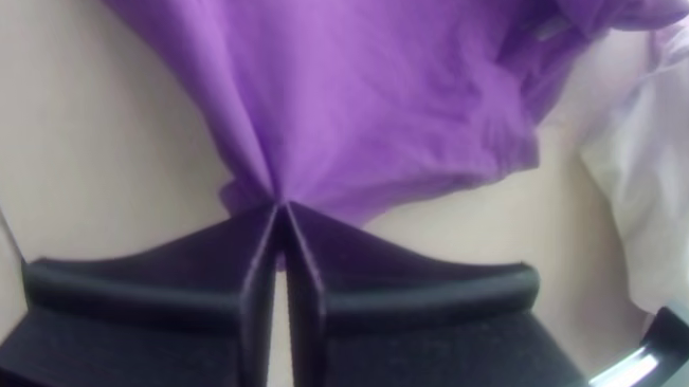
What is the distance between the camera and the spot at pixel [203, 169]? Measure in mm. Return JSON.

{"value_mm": 173}

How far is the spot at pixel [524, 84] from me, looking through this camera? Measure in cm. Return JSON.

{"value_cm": 16.8}

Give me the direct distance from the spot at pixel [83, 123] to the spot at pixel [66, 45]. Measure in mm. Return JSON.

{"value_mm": 50}

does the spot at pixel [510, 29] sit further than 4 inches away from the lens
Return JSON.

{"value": true}

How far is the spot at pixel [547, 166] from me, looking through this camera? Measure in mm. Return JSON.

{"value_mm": 186}

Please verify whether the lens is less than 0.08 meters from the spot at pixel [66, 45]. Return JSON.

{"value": false}

